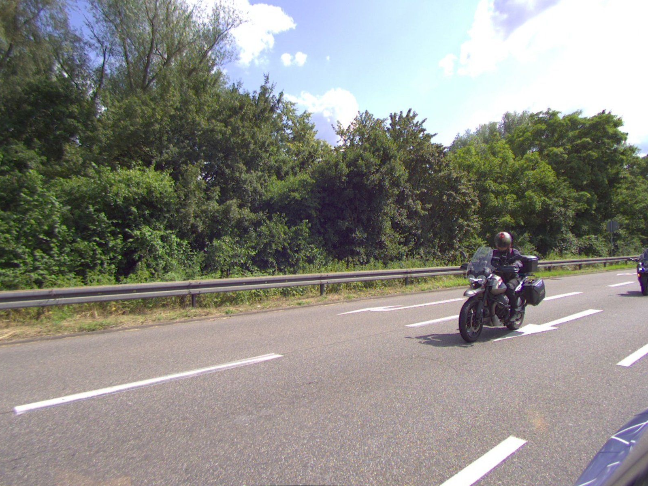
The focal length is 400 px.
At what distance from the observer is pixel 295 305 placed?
1038 cm

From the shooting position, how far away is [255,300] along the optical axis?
10.8 meters

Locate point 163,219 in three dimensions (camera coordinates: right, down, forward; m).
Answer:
(-5.35, -0.74, 13.10)

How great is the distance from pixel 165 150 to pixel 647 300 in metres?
16.5

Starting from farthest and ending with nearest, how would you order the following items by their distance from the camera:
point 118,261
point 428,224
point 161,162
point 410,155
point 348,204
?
point 410,155, point 428,224, point 161,162, point 348,204, point 118,261

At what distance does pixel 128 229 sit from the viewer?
39.1 feet

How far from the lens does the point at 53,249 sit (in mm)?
9799

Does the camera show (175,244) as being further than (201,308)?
Yes

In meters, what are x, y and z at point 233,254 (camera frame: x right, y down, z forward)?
(-3.27, 0.40, 14.24)

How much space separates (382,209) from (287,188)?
15.2 ft

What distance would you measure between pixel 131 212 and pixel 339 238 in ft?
27.7

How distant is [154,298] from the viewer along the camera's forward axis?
31.1 feet

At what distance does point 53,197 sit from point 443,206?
18.6 m

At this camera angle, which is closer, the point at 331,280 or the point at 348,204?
the point at 331,280

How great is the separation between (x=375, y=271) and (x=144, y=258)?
7.13m

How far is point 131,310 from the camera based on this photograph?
361 inches

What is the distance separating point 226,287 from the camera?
31.5 feet

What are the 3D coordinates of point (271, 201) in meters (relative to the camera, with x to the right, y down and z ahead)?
(-2.26, -1.74, 17.24)

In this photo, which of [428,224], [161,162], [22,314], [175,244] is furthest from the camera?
[428,224]

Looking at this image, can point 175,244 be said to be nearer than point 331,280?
No

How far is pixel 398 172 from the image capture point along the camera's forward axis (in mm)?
18242

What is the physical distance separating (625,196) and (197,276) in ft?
146

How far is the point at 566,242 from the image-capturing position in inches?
1272
